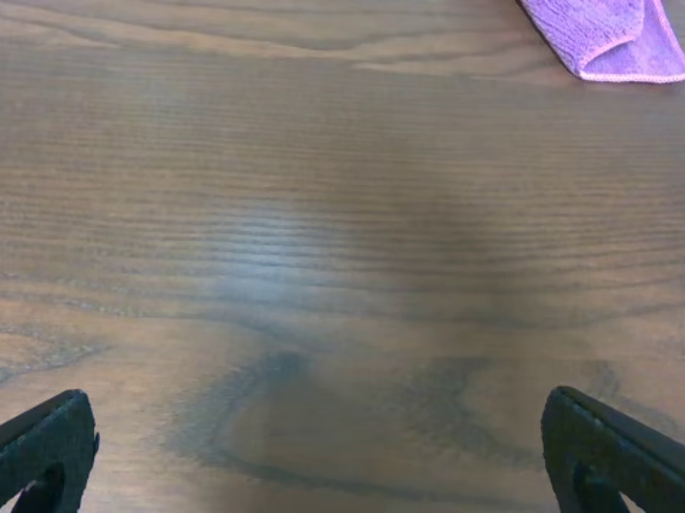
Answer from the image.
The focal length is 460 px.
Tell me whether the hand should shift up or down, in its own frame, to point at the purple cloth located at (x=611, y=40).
up
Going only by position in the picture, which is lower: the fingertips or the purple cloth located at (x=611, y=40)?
the fingertips
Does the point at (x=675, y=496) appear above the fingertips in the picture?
no
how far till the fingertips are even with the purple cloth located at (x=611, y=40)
25.8 centimeters
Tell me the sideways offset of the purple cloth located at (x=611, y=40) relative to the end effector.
19.3 centimeters to the right
